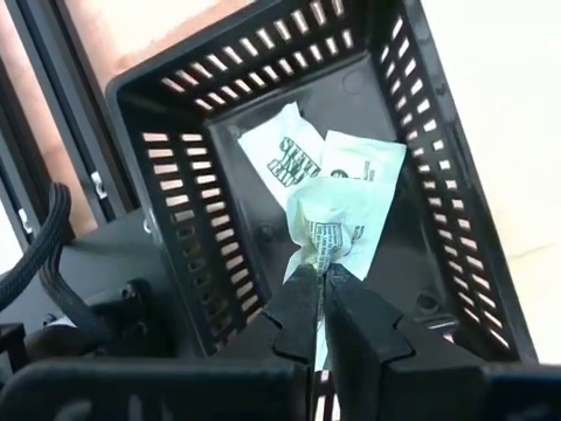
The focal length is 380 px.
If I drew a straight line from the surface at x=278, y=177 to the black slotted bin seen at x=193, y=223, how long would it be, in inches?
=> roughly 1.8 inches
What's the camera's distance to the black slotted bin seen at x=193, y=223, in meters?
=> roughly 0.164 meters
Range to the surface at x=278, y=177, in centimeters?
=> roughly 18.0 centimeters
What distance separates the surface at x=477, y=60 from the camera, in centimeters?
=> roughly 16.0 centimeters
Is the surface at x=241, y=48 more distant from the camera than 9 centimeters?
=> yes
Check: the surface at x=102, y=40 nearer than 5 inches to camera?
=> no
